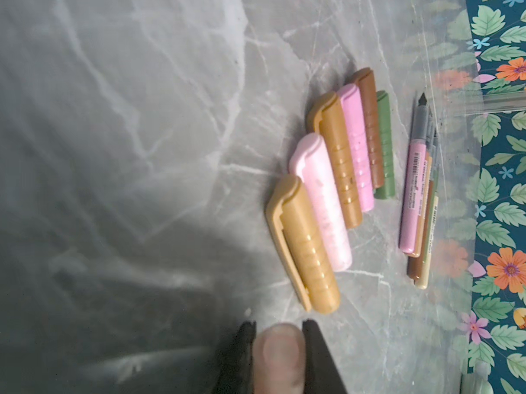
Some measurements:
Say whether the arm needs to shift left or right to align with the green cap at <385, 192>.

right

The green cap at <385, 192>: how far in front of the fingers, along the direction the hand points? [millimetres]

85

